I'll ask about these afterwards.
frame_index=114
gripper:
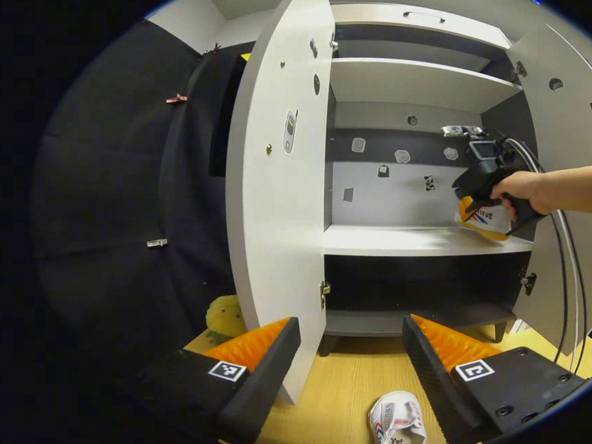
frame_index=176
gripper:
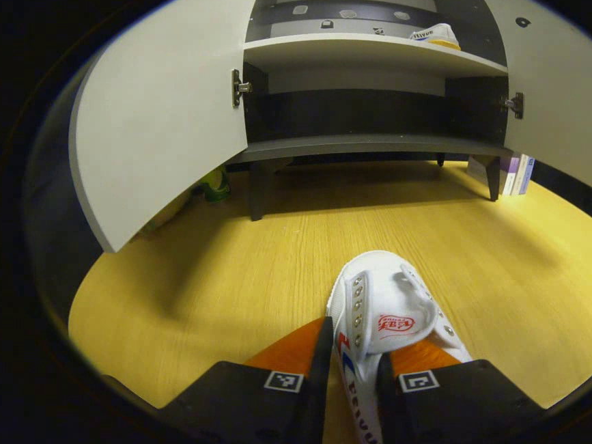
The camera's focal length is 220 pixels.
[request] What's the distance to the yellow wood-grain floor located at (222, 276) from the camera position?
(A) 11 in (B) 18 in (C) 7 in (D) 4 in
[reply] A
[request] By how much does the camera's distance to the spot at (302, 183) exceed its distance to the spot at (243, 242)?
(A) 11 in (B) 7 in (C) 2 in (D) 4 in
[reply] B
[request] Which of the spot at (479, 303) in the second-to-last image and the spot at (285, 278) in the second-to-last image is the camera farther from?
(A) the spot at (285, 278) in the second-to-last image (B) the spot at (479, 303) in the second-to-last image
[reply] B
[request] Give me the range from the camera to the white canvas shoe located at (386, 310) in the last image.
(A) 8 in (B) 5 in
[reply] B
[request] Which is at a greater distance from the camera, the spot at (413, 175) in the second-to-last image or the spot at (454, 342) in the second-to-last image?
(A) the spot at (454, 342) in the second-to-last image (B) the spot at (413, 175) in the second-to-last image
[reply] B
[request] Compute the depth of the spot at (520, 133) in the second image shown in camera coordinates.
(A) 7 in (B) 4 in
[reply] A
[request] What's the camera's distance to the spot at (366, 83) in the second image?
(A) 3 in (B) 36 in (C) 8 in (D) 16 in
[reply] D
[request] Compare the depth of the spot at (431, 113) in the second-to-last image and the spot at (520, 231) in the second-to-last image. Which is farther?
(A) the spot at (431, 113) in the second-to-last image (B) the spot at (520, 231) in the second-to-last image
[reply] A
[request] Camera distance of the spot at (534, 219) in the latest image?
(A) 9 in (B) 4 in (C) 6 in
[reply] A
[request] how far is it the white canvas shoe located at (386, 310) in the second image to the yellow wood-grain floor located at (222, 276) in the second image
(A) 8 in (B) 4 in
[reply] A
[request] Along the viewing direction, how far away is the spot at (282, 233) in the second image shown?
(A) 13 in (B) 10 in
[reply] A
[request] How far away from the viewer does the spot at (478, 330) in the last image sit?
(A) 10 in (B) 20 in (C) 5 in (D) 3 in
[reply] C
